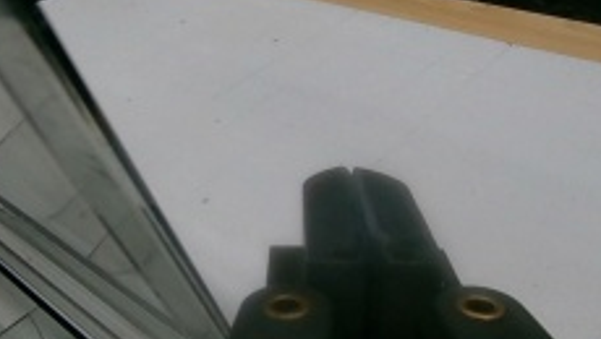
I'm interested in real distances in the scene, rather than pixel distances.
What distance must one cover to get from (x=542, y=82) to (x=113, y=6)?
0.35 metres

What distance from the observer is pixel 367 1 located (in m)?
0.48

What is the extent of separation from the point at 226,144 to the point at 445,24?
21.5cm

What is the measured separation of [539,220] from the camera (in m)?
0.24

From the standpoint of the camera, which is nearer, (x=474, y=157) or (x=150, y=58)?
(x=474, y=157)

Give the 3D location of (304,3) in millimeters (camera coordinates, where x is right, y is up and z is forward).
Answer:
(3, 132, 461)

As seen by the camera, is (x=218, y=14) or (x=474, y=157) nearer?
(x=474, y=157)

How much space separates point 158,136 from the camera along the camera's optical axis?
0.32 meters

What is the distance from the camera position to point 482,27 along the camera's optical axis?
423 millimetres

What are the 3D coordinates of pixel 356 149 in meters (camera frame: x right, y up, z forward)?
(0.029, 0.010, 0.294)

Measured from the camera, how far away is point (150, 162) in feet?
0.99

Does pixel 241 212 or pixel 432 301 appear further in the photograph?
pixel 241 212

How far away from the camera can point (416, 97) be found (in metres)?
0.33

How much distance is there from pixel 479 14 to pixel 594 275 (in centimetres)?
28.8

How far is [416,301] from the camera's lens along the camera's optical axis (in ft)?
0.25

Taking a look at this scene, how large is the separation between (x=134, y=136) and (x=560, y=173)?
22.4cm

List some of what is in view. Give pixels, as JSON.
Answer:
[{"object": "lid", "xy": [53, 173]}]

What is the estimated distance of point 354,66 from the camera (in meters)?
0.37
